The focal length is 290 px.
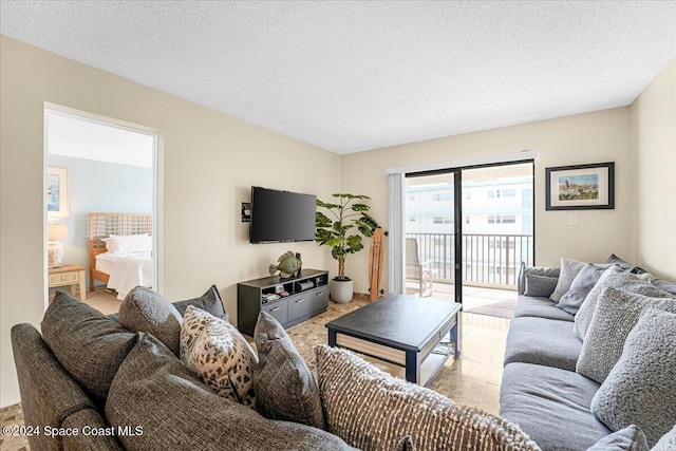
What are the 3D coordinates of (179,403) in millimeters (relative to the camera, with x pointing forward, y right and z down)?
(646, -352, 395)

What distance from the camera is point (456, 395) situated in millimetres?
2096

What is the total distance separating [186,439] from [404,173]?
422cm

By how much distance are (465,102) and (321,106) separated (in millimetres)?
1427

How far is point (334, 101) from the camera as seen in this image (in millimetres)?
2877

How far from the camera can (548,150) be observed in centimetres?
335

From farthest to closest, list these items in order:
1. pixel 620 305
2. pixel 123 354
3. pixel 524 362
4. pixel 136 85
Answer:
pixel 136 85 → pixel 524 362 → pixel 620 305 → pixel 123 354

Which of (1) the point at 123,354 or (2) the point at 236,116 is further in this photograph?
(2) the point at 236,116

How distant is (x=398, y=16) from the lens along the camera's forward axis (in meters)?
1.68

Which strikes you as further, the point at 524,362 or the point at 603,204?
the point at 603,204

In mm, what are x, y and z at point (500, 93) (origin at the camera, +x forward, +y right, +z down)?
(2678, 1488, -1212)

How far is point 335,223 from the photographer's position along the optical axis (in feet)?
15.3

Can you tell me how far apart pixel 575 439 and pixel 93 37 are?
3242 mm

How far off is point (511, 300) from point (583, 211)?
1.78 meters

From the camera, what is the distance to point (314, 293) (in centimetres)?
381

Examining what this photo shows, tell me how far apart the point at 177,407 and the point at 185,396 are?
0.03 metres

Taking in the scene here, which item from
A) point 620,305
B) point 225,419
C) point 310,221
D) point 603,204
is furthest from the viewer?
point 310,221

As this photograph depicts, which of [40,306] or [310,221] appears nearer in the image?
[40,306]

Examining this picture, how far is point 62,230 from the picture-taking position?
4395 mm

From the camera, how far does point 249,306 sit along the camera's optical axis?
3.17m

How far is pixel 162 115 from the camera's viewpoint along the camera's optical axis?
2684mm

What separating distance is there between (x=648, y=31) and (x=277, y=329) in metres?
2.75

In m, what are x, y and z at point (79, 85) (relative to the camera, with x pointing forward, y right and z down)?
(2.21, -1.96, -1.06)
